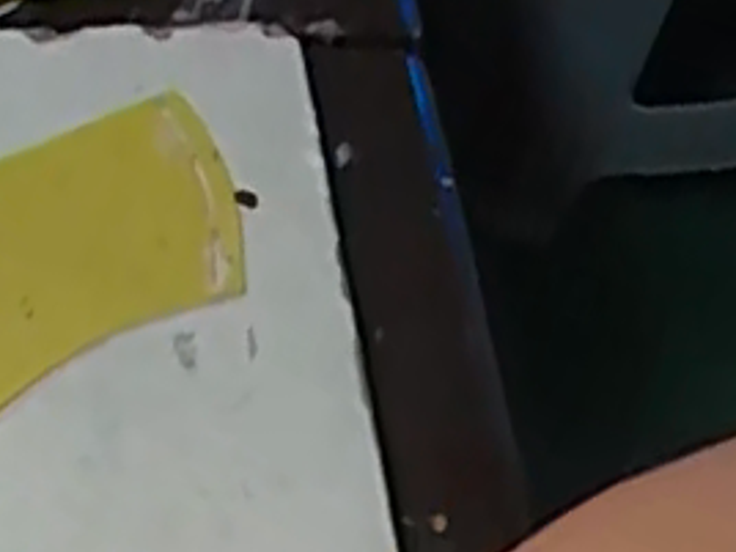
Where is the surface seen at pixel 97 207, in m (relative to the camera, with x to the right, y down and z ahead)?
(-0.076, -0.019, 0.436)

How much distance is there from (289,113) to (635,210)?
38.69 inches

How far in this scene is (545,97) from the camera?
4.418 ft

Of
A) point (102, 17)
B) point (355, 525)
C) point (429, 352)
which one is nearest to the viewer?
point (355, 525)

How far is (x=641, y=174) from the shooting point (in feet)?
4.517

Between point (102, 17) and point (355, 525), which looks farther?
point (102, 17)

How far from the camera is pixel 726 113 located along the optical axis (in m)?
1.322

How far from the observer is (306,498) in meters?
0.392

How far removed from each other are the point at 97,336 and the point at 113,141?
65 millimetres

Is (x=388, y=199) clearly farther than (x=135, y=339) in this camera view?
Yes

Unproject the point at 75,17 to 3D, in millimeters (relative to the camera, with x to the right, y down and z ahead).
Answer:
(-93, -82, 487)

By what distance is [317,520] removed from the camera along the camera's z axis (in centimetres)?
38.9

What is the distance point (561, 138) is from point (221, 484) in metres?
1.001

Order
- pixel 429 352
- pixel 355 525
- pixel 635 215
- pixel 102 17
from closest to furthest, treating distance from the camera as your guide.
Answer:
pixel 355 525
pixel 429 352
pixel 102 17
pixel 635 215

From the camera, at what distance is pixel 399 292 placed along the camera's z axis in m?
0.439

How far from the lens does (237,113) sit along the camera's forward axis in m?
0.464

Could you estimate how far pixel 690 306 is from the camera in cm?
149.9

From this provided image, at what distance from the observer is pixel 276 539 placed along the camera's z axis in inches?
15.08

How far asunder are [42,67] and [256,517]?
164mm

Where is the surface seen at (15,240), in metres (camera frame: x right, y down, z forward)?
(-0.098, -0.010, 0.424)

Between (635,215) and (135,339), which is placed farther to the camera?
(635,215)

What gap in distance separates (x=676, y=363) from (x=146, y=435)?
120.6cm

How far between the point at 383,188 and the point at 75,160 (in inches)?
3.54
